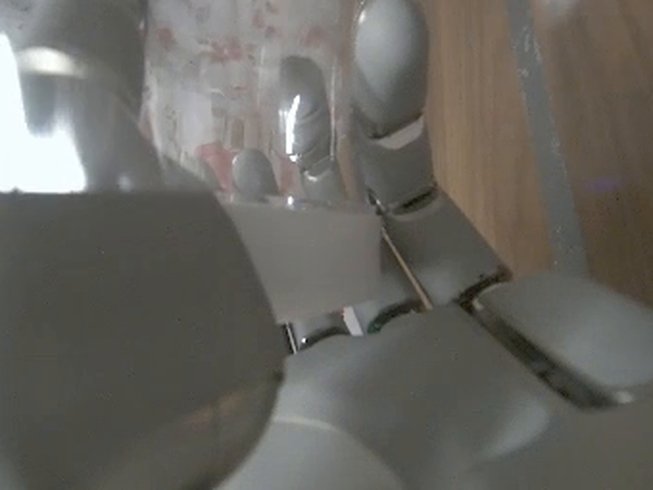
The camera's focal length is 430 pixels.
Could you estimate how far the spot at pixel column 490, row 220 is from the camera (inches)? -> ~11.5 in
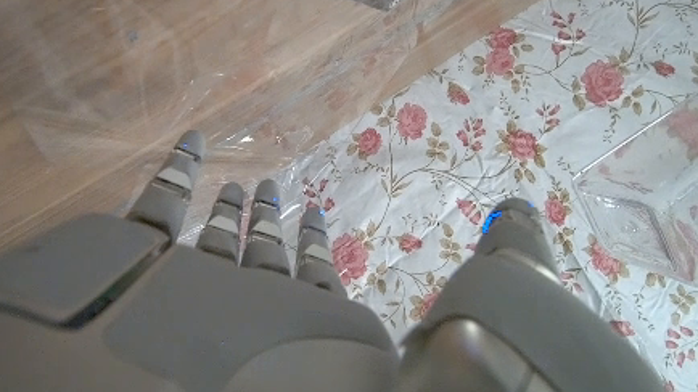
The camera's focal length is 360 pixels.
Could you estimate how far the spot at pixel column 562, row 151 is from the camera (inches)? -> ~28.8 in
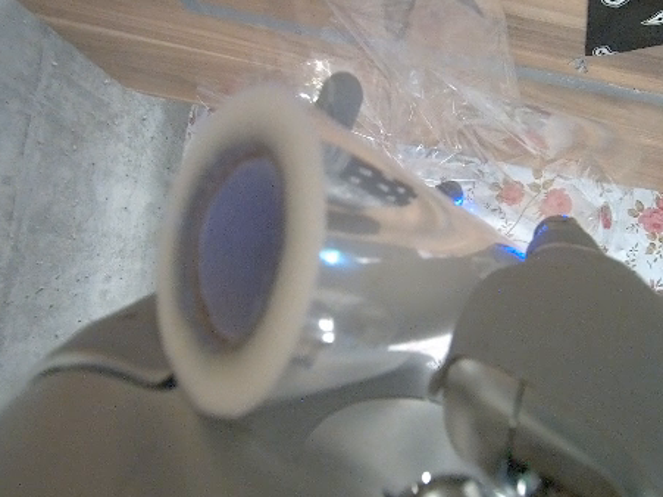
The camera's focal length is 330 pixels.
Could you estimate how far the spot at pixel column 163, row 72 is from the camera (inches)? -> ~21.4 in
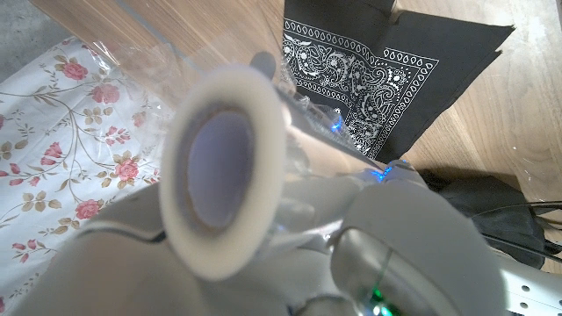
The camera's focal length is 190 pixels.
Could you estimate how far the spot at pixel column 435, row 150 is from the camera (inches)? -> ~15.3 in
